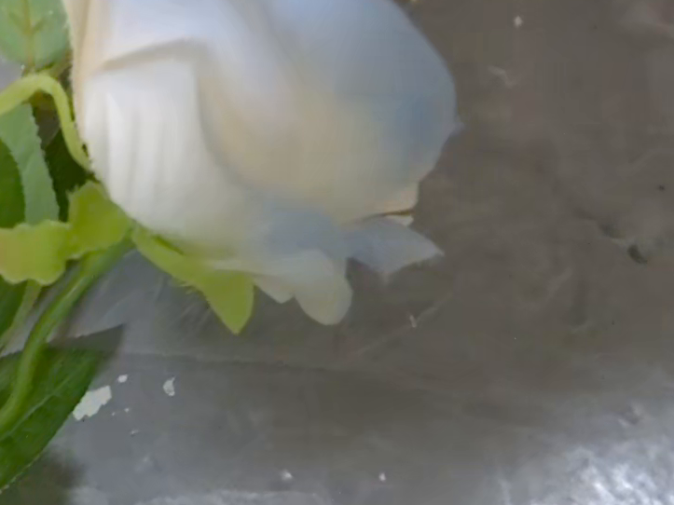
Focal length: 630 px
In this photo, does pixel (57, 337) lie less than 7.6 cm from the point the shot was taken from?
No
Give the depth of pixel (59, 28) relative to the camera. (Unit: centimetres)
13.0 cm
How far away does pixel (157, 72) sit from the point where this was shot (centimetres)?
8.7 cm
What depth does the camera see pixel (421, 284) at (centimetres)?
15.2 cm
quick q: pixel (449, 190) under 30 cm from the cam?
Yes
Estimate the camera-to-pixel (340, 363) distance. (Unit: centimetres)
15.2 cm
